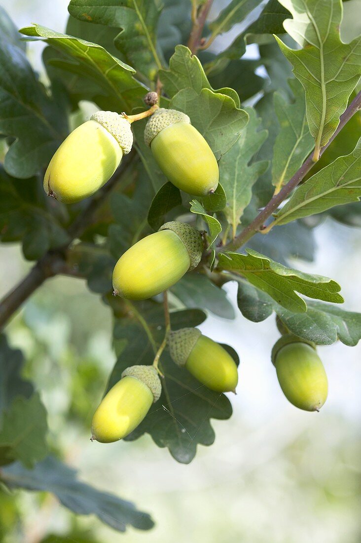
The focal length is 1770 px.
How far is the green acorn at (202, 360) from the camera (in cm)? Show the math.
Endpoints: (169, 332), (237, 384)
Physical size ≈ 2.7 cm
Apparent size = √((237 − 169)² + (384 − 332)²) = 86 px
Depth = focal length × physical size ÷ apparent size = 1770 × 2.7 ÷ 86 = 55.6 cm
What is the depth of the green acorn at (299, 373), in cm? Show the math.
Endpoints: (288, 335), (312, 412)
Physical size ≈ 2.5 cm
Apparent size = √((312 − 288)² + (412 − 335)²) = 81 px
Depth = focal length × physical size ÷ apparent size = 1770 × 2.5 ÷ 81 = 54.6 cm
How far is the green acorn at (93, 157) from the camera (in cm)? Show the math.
Endpoints: (121, 114), (57, 200)
Physical size ≈ 3.2 cm
Apparent size = √((121 − 57)² + (200 − 114)²) = 107 px
Depth = focal length × physical size ÷ apparent size = 1770 × 3.2 ÷ 107 = 52.9 cm
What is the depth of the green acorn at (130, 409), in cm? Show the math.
Endpoints: (154, 367), (98, 442)
Physical size ≈ 2.9 cm
Apparent size = √((154 − 98)² + (442 − 367)²) = 94 px
Depth = focal length × physical size ÷ apparent size = 1770 × 2.9 ÷ 94 = 54.6 cm
